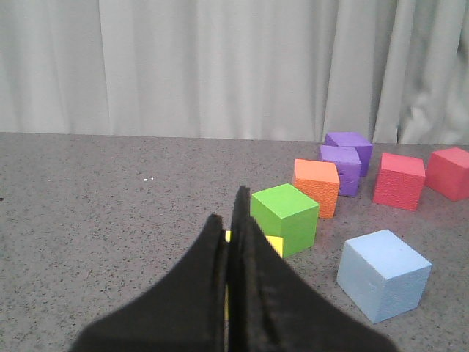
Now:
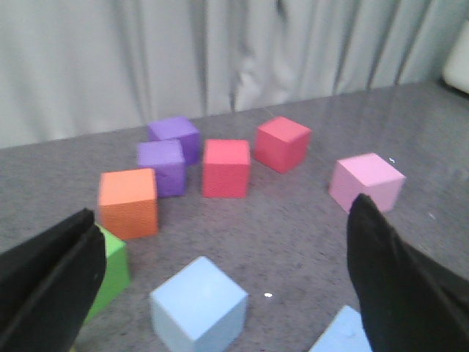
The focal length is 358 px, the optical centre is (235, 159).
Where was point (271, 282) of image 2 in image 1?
[445, 281]
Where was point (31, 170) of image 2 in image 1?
[229, 156]
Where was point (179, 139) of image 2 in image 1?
[355, 148]
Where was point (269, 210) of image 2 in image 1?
[440, 225]
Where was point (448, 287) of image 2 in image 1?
on the gripper
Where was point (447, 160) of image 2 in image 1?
out of view
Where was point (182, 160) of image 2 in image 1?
[359, 162]
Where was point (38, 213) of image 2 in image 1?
[237, 184]
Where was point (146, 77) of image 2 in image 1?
[327, 99]
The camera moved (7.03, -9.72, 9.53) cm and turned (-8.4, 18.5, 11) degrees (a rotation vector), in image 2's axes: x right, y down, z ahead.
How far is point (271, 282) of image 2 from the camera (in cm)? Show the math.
Match in image 1: (445, 281)
Lens distortion: small
Corrected for the turn = (445, 281) rotated by (8.4, -18.5, -11) degrees = (318, 188)
Parallax in y = 188 - 282 = -94 px
Pixels from centre = 188 - 159 = 29 px
Depth = (focal length × move down - pixels from centre × move ahead) / parallax = (358 × (-9.72) - 29 × 9.53) / (-94) = (-3479.76 - 276.37) / (-94) = -3756.13 / (-94) = 40.0 cm
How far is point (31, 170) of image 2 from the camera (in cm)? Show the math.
Match in image 1: (229, 156)
Lens distortion: small
Corrected for the turn = (229, 156) rotated by (8.4, -18.5, -11) degrees = (102, 114)
Parallax in x = 102 - 31 = 71 px
Pixels from centre = 102 - 235 = -133 px
Depth = (focal length × move right - pixels from centre × move ahead) / parallax = (358 × 7.03 - (-133) × 9.53) / 71 = (2516.74 - (-1267.49)) / 71 = 3784.23 / 71 = 53.3 cm
